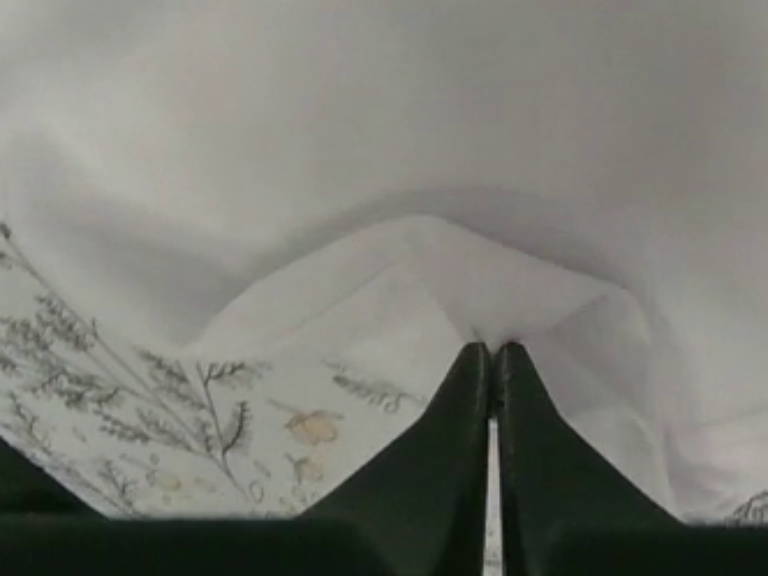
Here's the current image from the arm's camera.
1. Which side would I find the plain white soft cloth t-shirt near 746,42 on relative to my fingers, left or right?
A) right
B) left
A
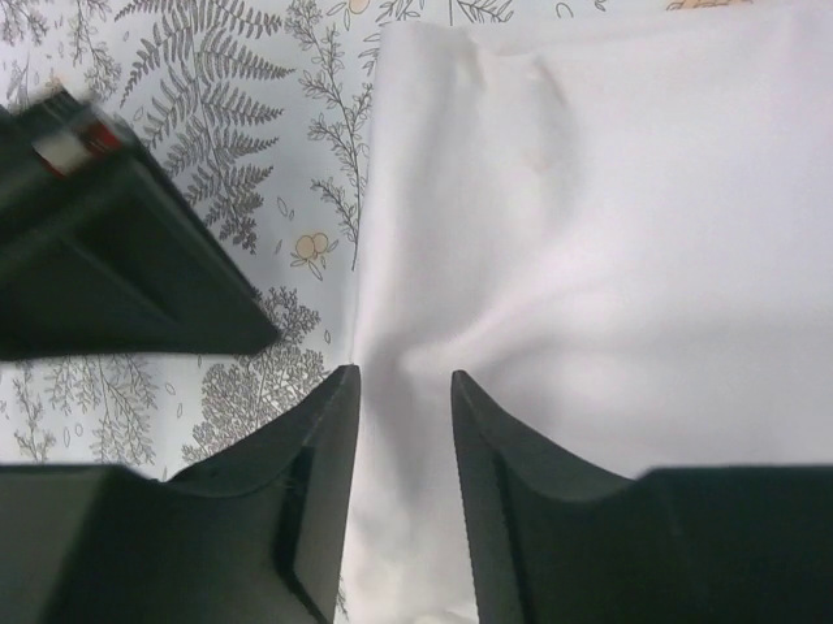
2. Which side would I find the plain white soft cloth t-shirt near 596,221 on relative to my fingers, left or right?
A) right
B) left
A
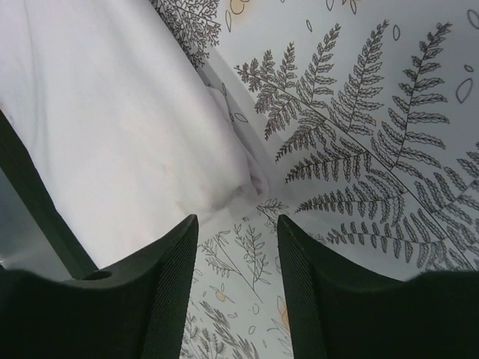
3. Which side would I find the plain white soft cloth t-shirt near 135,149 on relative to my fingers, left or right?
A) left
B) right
A
